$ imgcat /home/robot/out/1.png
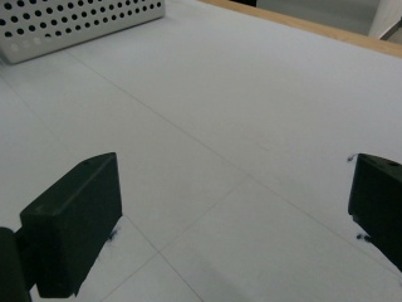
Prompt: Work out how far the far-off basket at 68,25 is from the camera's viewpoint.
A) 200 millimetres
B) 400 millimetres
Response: B)

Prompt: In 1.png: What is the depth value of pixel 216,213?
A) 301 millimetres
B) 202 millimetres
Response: B)

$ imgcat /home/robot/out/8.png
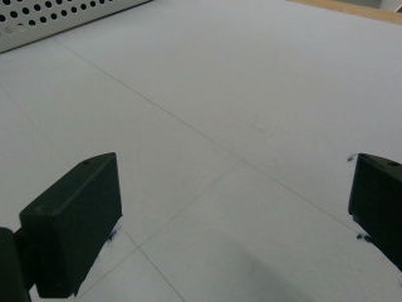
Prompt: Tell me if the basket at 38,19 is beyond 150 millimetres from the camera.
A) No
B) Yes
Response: B)

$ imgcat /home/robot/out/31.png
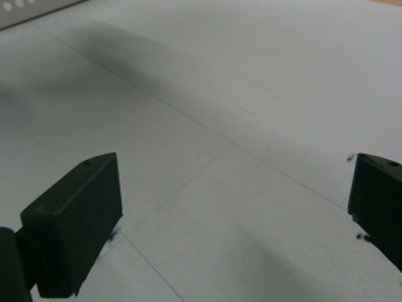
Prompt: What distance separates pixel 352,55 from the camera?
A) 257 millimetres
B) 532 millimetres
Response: A)

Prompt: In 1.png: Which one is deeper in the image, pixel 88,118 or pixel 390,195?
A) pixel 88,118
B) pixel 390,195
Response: A)

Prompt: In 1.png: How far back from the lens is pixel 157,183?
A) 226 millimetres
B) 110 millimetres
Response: A)

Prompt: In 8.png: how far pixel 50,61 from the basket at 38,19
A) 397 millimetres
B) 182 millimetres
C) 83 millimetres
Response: C)

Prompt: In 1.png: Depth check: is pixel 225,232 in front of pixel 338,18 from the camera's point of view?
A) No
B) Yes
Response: B)

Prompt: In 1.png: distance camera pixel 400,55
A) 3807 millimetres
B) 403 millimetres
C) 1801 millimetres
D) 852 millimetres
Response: B)

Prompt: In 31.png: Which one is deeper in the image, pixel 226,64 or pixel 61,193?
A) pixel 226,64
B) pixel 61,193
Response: A)

